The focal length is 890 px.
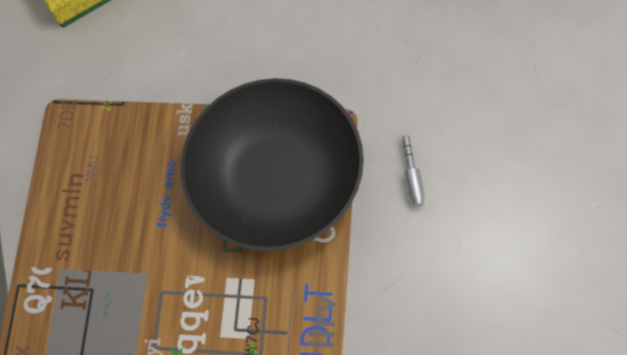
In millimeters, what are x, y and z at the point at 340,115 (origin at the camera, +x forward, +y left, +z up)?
(682, -20, 47)

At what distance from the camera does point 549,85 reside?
0.709 meters

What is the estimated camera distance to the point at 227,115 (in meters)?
0.700

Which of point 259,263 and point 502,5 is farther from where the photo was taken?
point 502,5

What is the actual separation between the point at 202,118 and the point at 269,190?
0.247 feet

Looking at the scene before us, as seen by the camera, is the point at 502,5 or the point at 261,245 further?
the point at 502,5

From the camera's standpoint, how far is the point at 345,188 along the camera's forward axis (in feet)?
2.201

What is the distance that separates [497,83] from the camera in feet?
2.341

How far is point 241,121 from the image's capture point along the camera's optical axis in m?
0.706

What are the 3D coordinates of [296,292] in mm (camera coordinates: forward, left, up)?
(668, 13, -86)

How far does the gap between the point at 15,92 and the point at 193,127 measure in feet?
0.570

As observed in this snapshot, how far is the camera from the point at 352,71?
0.728 metres

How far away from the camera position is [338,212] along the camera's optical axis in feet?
2.147

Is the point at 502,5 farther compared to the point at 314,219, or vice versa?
the point at 502,5

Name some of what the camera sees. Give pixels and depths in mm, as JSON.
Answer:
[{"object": "bowl", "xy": [271, 164], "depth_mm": 701}, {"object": "plug", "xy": [412, 176], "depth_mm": 679}]

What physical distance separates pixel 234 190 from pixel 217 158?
0.095 feet

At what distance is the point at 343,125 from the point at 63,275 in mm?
243

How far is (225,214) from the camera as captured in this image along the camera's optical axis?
26.79 inches
